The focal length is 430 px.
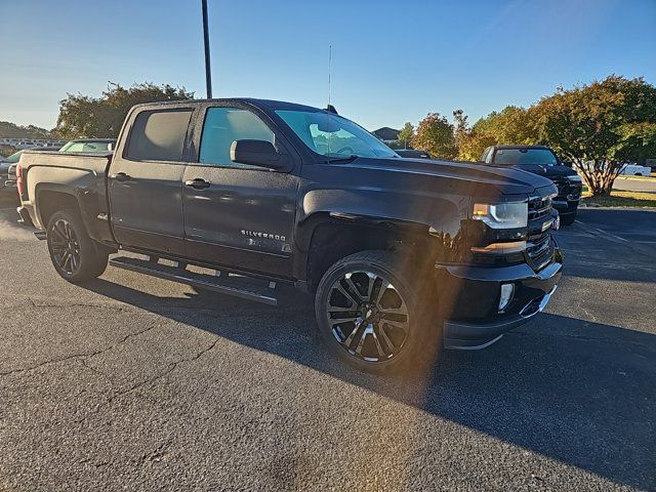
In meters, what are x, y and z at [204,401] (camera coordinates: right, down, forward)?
(-0.77, 0.97, 2.71)

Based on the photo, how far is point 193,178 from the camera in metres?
3.79

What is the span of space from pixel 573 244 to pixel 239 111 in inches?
265

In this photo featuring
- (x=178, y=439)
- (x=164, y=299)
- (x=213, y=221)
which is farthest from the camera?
(x=164, y=299)

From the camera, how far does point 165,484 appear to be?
6.66 feet

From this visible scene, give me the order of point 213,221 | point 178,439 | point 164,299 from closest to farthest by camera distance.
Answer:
point 178,439
point 213,221
point 164,299

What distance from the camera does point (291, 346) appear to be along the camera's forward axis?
11.5 feet

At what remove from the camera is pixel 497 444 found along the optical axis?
238cm

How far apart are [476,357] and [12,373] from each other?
11.1 ft

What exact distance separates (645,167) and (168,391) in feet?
162

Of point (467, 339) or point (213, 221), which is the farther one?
point (213, 221)

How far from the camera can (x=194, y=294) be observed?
15.6ft

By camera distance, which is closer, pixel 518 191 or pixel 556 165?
pixel 518 191

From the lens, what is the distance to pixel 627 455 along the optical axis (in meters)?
2.29

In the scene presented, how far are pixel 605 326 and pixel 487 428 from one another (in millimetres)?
2330

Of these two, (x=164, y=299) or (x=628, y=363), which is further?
(x=164, y=299)

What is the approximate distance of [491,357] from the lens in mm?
3402

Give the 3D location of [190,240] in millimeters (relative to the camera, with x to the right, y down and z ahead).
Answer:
(-1249, -51, 3914)

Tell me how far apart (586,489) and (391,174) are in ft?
6.80

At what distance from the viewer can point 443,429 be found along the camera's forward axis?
8.17 ft

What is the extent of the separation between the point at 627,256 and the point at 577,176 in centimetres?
350

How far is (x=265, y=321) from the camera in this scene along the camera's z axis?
4031 millimetres

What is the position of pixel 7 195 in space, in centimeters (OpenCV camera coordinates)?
(-1006, -159, 1357)
